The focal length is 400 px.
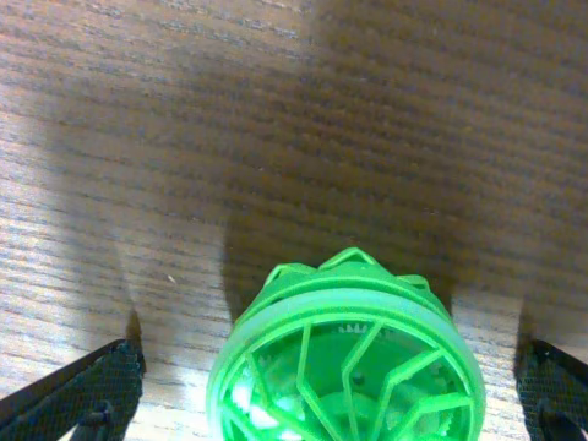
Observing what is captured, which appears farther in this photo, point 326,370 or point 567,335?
point 567,335

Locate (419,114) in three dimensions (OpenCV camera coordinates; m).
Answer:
(0.024, -0.020, 0.075)

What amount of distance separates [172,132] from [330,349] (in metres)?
0.051

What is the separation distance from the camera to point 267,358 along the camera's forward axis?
0.222 feet

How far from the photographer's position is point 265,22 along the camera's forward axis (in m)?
0.072

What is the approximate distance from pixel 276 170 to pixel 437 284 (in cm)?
4.3

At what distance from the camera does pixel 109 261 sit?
90 millimetres

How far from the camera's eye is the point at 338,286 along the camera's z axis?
0.069 meters

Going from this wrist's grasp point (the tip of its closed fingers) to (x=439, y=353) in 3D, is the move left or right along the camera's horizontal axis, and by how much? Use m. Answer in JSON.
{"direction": "right", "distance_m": 0.017}

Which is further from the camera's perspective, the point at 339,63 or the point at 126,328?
the point at 126,328

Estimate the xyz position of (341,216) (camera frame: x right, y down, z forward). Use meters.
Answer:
(0.010, -0.001, 0.083)

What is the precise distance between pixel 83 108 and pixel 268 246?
0.045 meters

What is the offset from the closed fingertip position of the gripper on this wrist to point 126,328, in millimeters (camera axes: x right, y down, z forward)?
(-45, -9, 0)

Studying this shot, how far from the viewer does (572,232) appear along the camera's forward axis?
0.080 meters

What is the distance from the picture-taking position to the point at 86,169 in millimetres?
83

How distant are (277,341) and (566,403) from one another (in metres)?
0.054

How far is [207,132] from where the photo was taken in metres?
0.079

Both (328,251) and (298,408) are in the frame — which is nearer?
(298,408)

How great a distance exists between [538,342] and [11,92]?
0.396 ft

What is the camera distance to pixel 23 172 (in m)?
0.084

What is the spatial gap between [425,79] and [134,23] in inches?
2.14

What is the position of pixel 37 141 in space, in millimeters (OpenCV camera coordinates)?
(-51, -16, 82)

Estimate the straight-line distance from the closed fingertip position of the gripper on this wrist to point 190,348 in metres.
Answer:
0.031

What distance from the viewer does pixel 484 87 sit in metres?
0.073
